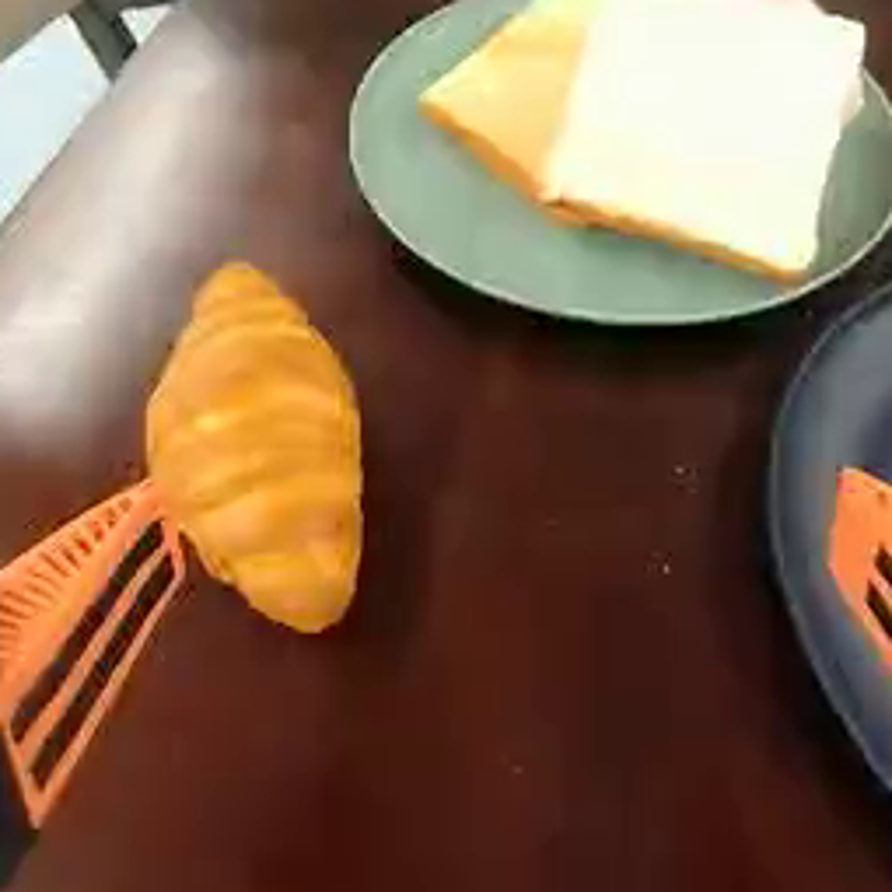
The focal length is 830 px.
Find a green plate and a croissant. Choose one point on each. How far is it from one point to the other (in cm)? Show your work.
Green plate: at (428, 190), depth ~ 37.7 cm
Croissant: at (250, 411), depth ~ 23.5 cm
Gap in the image plane ~ 9.4 cm
Depth gap = 37.7 - 23.5 = 14.2 cm
Total distance = sqrt(gap in the image plane**2 + depth gap**2) = sqrt(9.4**2 + 14.2**2) = 17.0 cm
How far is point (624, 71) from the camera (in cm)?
34.4
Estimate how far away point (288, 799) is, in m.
0.226
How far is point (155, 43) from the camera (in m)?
0.467
